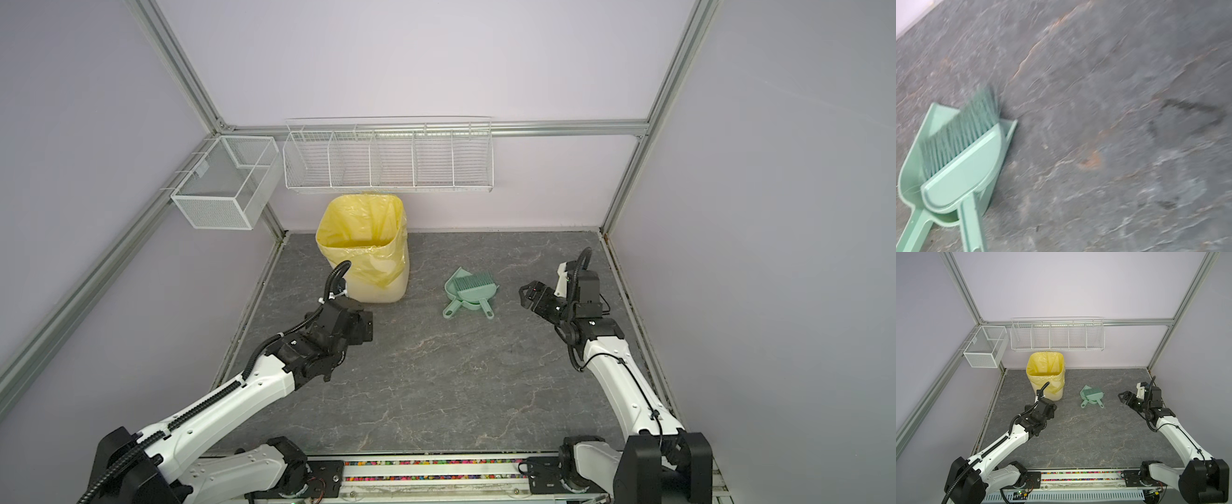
For this image, is the point at x=1085, y=21 less than 20 cm away from the camera? Yes or no? -> No
How far is the table seen at x=1197, y=221 from me, looking through this camera? Use a full sentence. -> Looking through the camera, the table seen at x=1197, y=221 is about 22.5 cm away.
how far is the point at x=1025, y=227 from the table seen at x=1197, y=221 in real life
Use a full sentence. -> The direct distance between the table seen at x=1197, y=221 and the point at x=1025, y=227 works out to 13.8 cm.
Please tell me the depth of the point at x=942, y=235 as seen from the camera. Use a full sentence. -> By my estimate, the point at x=942, y=235 is 30.8 cm from the camera.
What distance separates the point at x=1067, y=151 from the camera? Use a full sentence. -> The distance from the camera to the point at x=1067, y=151 is 27.8 cm.
How far is the point at x=1025, y=227 from where the picture was taken? Use a full sentence. -> From the viewpoint of this photo, the point at x=1025, y=227 is 27.2 cm away.
